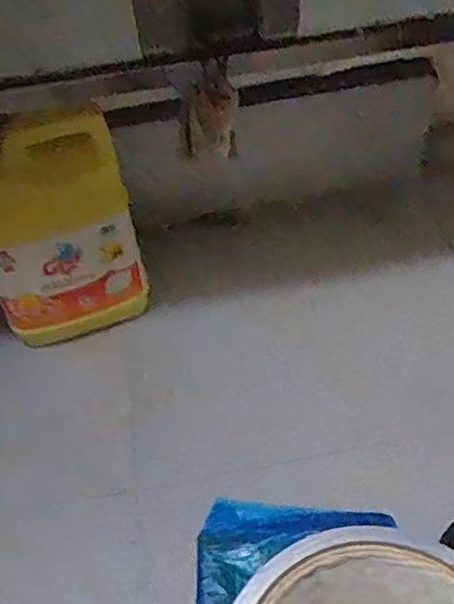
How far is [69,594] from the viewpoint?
823 millimetres

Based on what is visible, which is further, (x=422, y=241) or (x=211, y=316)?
(x=422, y=241)

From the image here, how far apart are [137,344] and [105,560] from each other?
1.139ft

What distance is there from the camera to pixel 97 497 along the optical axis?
91.1 cm

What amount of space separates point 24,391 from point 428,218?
2.686 ft

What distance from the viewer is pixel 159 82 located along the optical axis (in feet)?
2.335

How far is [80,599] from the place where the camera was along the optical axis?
0.820 metres

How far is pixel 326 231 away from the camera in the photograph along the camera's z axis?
1200 mm

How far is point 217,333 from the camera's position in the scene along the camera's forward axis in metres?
1.097

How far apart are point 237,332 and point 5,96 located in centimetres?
56.6

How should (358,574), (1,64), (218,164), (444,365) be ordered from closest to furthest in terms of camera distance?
(358,574) → (1,64) → (218,164) → (444,365)

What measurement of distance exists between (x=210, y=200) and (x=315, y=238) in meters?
0.263

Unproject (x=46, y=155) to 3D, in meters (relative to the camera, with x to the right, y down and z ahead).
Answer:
(-0.236, -0.191, 0.865)

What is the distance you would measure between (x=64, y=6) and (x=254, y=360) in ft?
2.315

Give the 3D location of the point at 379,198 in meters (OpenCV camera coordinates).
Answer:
(0.282, -0.191, 1.207)

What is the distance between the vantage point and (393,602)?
0.451 metres

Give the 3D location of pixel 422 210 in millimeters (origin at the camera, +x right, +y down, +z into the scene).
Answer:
(379, -177, 1269)

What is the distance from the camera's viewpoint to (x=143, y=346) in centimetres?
106.6

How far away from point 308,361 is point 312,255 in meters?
0.219

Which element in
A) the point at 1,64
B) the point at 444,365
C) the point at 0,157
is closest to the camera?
the point at 1,64

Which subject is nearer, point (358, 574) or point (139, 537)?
point (358, 574)

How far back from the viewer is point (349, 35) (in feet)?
2.205

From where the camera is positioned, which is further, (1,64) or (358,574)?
(1,64)
